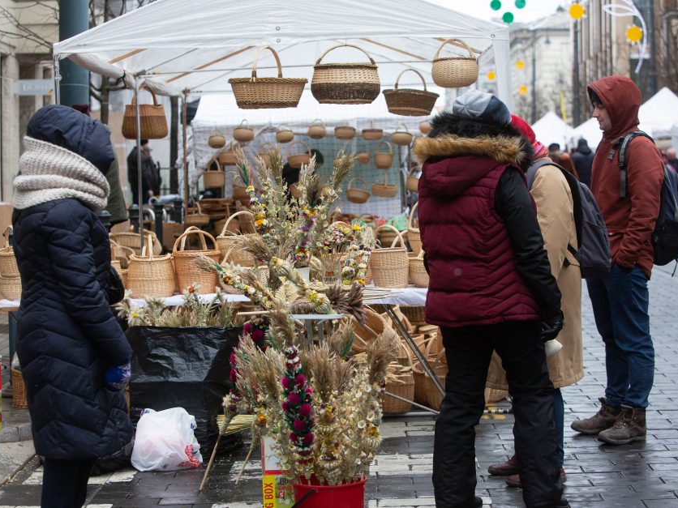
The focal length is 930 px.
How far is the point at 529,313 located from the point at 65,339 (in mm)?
1957

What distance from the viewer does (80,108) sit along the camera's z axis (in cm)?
658

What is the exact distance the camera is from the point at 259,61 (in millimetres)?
10144

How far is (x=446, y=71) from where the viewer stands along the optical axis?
7.59m

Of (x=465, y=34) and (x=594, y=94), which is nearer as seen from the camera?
(x=594, y=94)

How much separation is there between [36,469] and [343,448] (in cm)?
235

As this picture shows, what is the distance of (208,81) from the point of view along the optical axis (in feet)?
35.1

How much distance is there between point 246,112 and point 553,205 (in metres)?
7.63

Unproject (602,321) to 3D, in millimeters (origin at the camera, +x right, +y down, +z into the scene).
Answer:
(1628, 415, 5740)

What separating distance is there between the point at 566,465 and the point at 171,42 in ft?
12.8

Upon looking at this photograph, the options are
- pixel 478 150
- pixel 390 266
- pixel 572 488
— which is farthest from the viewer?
pixel 390 266

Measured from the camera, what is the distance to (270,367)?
416cm

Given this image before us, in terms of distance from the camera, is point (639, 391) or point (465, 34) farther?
point (465, 34)

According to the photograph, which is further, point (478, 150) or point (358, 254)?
point (358, 254)

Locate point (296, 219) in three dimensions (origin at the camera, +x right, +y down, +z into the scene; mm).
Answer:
(-240, -196, 5216)

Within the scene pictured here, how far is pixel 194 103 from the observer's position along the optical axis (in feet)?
45.3

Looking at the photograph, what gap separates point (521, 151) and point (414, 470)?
6.72 ft

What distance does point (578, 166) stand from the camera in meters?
17.9

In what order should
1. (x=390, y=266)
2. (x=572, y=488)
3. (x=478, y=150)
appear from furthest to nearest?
1. (x=390, y=266)
2. (x=572, y=488)
3. (x=478, y=150)

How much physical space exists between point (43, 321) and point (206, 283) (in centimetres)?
297

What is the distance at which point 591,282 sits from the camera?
567 centimetres

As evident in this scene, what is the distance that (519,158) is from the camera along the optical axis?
4130 millimetres

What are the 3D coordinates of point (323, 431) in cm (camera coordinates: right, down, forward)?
(-7, 79, 410)
